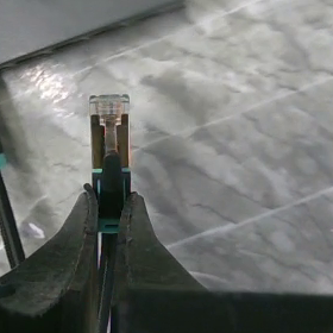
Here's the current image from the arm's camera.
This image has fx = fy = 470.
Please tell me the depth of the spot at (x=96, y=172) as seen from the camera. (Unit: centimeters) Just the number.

13.9

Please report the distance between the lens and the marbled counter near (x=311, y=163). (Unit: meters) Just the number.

0.176

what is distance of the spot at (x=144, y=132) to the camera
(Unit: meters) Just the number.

0.177

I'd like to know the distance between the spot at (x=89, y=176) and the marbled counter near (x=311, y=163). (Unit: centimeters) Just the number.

8.3

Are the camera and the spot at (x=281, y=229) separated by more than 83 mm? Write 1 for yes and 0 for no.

1

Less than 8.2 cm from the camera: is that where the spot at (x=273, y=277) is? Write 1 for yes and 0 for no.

0

